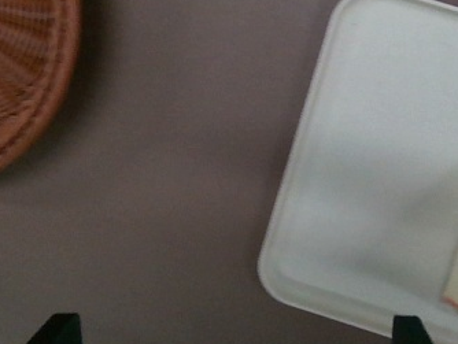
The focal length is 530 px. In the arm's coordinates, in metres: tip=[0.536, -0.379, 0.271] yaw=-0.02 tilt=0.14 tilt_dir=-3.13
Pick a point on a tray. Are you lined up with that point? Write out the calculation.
Tray: pixel (414, 144)
Going straight down, the gripper lands at: (309, 159)
Error right in the image ≈ 0.082 m
Error up in the image ≈ 0.013 m
Image right, in the arm's axes = (cos(yaw), sin(yaw)) = (cos(-0.02), sin(-0.02)) = (1.000, -0.020)
Image up, in the arm's axes = (-sin(yaw), cos(yaw)) = (0.020, 1.000)
Move = error right × image right + error up × image up = 0.082 × (1.000, -0.020) + 0.013 × (0.020, 1.000) = (0.082, 0.011) m
Target = tip + move = (0.536, -0.379) + (0.082, 0.011) = (0.618, -0.368) m
Distance to move = √(0.082² + 0.011²) = 0.083 m
Lined up (within 0.02 m)? 0.083 ≥ 0.02, so no
